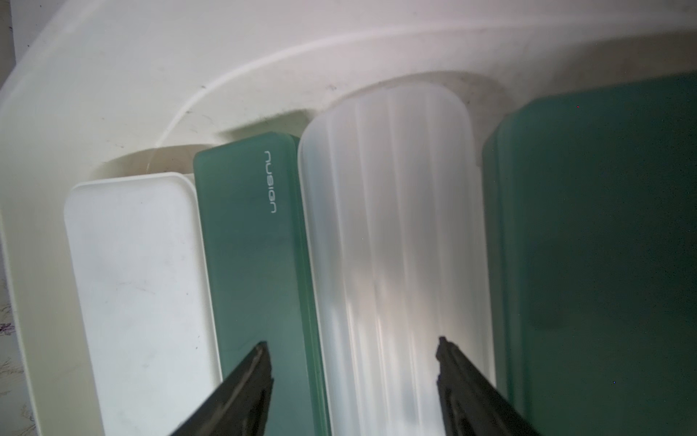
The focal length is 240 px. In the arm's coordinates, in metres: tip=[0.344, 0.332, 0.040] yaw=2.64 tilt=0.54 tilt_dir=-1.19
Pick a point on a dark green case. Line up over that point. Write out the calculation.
Dark green case: at (257, 245)
Spot straight below the gripper: (376, 316)
Offset right in the image ≈ -0.063 m
Offset up in the image ≈ 0.030 m
Image right, in the arm's axes = (cos(yaw), sin(yaw)) = (cos(2.64), sin(2.64)) = (-0.877, 0.481)
Image up, in the arm's axes = (-sin(yaw), cos(yaw)) = (-0.481, -0.877)
Move = offset right × image right + offset up × image up = -0.063 × (-0.877, 0.481) + 0.030 × (-0.481, -0.877) = (0.041, -0.057) m
Goal = tip + move = (0.344, 0.332) + (0.041, -0.057) = (0.385, 0.275) m
Length of the move = √(0.041² + (-0.057)²) = 0.070 m
Lined up to begin with (within 0.02 m)? 0.070 ≥ 0.02, so no
